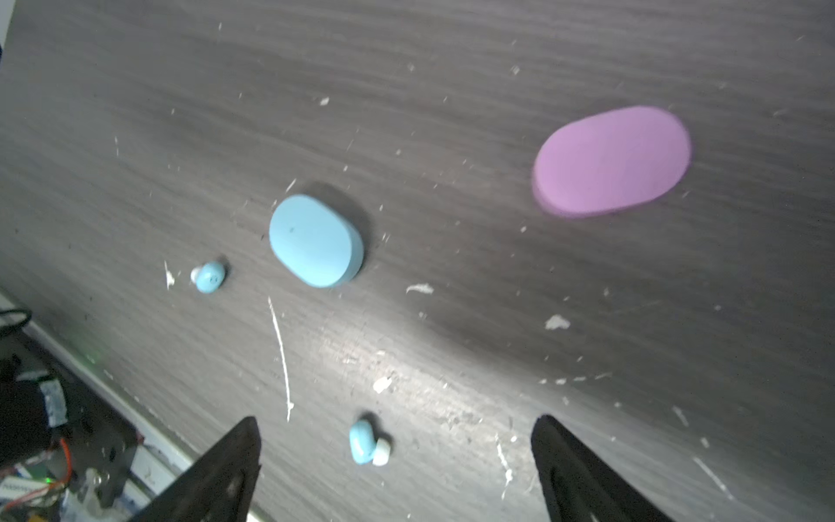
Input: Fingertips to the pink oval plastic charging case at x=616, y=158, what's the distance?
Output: The gap between the jaw tips and the pink oval plastic charging case at x=616, y=158 is about 13.5cm.
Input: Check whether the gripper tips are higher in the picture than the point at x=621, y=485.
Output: Yes.
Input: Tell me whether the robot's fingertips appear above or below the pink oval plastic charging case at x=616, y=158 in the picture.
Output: The robot's fingertips appear below the pink oval plastic charging case at x=616, y=158 in the picture.
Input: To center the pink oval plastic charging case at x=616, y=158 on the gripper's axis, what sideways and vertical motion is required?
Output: The in-plane displacement from the gripper axis to the pink oval plastic charging case at x=616, y=158 amounts to 9.2cm to the right and 6.9cm up.
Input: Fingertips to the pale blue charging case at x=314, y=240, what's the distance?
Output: The gap between the jaw tips and the pale blue charging case at x=314, y=240 is about 10.8cm.
